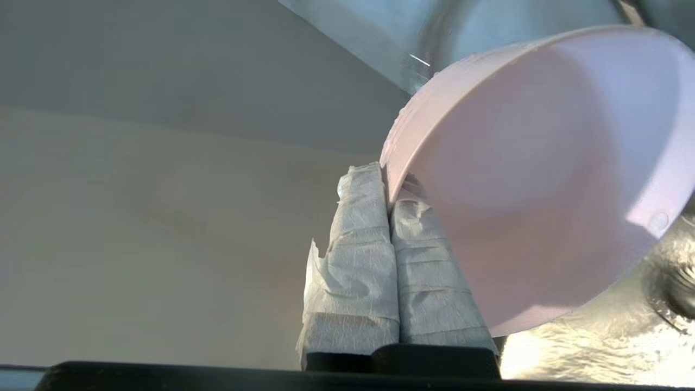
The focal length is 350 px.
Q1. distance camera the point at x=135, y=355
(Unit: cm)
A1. Close to 48.3 centimetres.

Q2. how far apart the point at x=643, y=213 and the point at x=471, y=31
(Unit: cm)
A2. I'd say 35.5 centimetres.

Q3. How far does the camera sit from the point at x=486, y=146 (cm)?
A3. Roughly 17.5 centimetres.

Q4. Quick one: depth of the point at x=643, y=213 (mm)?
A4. Maybe 163 millimetres.

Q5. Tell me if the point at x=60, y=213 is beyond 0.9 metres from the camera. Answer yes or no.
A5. no

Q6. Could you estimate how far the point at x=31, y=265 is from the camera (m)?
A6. Maybe 0.423 metres.

